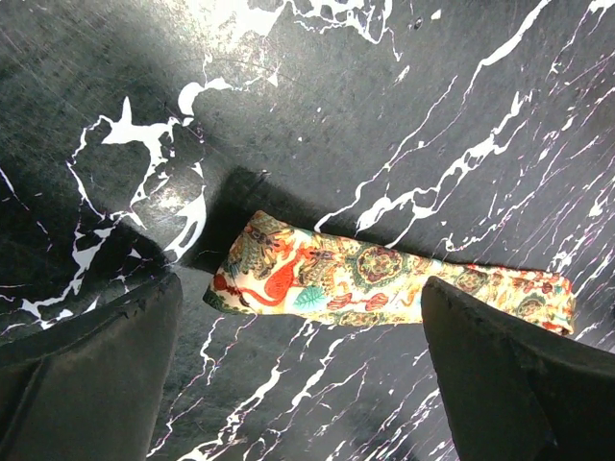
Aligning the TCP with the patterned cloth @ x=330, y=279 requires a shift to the right.
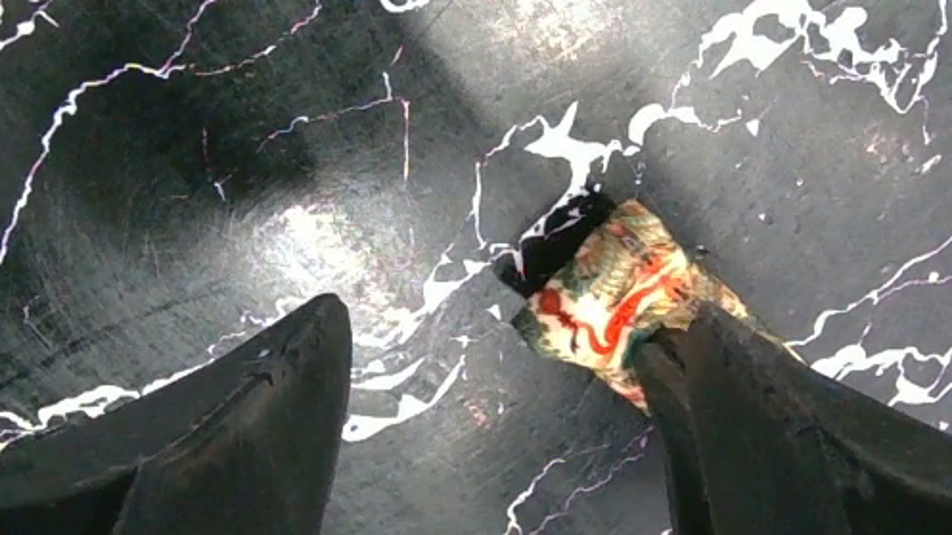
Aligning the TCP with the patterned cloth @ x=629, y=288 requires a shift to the right.
